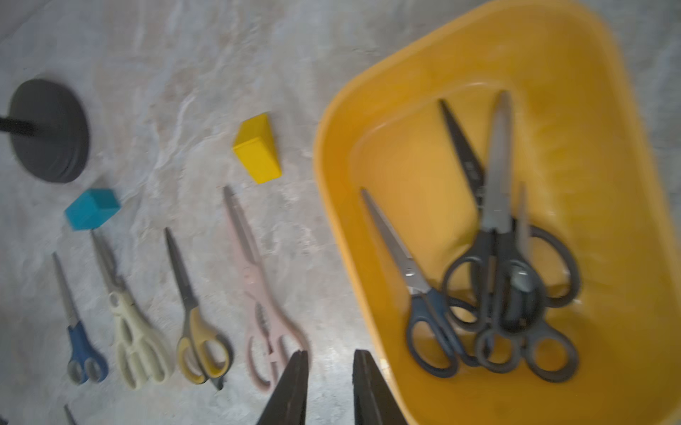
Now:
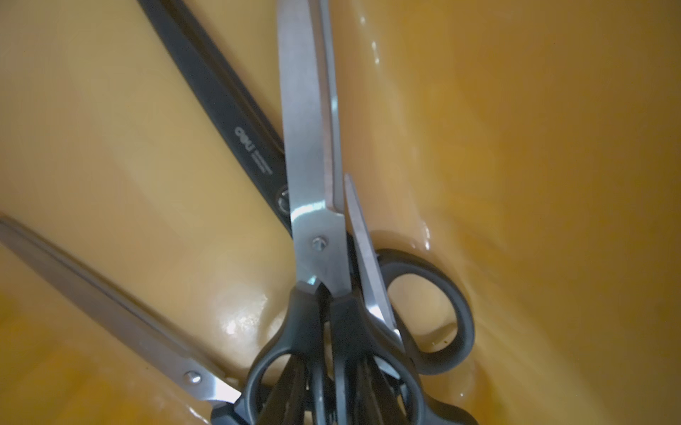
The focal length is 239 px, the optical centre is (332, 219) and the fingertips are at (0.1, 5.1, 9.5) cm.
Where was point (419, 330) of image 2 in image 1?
[547, 282]
